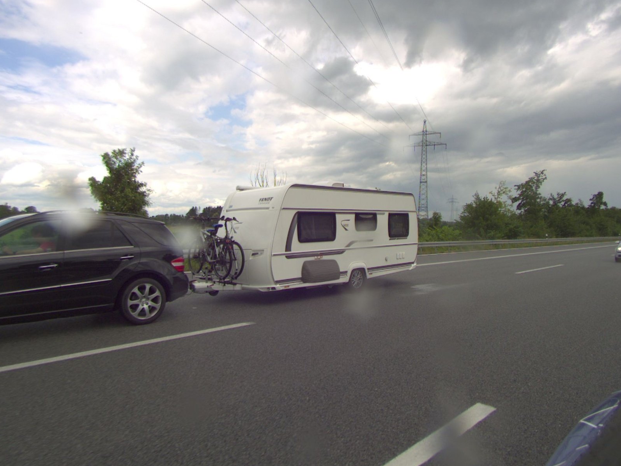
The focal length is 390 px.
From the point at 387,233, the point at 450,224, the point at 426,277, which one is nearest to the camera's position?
the point at 387,233

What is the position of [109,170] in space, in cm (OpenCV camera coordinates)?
(-1053, -313, 1953)

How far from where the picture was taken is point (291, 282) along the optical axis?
7.95m

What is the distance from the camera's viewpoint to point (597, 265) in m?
17.4

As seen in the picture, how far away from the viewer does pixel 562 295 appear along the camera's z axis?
932 centimetres

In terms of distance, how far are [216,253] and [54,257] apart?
12.2ft

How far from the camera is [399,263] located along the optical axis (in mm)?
10809

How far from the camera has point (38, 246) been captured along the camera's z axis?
4.99 metres

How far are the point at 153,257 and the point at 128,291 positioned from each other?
0.63 m

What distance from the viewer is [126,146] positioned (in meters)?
20.2

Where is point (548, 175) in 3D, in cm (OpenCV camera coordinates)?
(4318, -1006, 7400)

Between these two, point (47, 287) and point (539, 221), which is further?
point (539, 221)

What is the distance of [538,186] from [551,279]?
7361 cm

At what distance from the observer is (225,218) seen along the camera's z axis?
835 centimetres

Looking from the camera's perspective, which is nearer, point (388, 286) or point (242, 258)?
point (242, 258)

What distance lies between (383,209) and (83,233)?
709 centimetres

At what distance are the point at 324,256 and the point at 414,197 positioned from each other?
4.03 meters

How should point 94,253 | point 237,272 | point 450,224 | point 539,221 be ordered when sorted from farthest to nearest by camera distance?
point 539,221
point 450,224
point 237,272
point 94,253

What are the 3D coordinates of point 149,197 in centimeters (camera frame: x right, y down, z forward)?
(-854, -180, 1999)

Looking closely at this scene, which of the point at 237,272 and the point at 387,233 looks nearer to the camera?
the point at 237,272

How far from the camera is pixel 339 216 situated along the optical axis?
361 inches

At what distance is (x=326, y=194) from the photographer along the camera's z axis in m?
8.76

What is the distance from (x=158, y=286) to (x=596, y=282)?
39.6 ft
